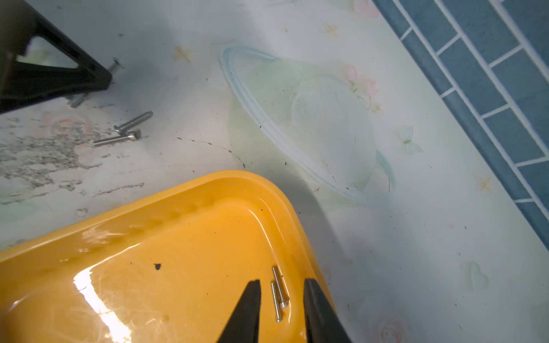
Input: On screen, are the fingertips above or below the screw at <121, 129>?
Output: below
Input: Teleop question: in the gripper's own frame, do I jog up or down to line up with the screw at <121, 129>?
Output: up
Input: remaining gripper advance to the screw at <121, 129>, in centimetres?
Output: 12.7 cm
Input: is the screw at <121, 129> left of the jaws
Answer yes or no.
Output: yes
